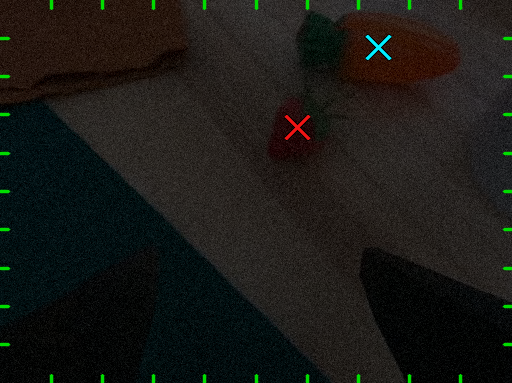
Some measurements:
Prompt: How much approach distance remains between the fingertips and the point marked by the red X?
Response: 9.2 centimetres

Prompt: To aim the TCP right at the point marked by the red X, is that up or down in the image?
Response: up

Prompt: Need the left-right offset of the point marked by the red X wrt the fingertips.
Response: 2.9 centimetres right

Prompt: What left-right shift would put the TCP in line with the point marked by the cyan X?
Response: 7.8 centimetres right

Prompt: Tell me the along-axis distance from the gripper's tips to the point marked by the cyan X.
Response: 12.3 centimetres

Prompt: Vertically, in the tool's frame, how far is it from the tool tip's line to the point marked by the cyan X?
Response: 6.6 centimetres up

